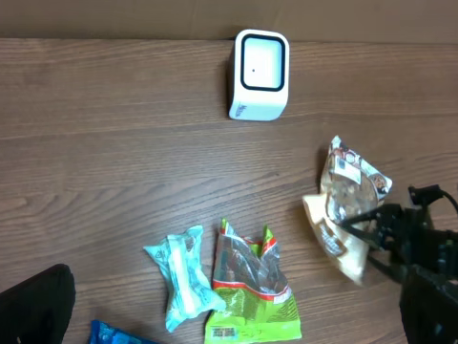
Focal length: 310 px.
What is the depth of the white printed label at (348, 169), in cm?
50.2
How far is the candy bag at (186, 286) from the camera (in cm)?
40.2
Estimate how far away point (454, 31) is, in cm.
67.1
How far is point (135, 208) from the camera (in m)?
0.455
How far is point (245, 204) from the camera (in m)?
0.497
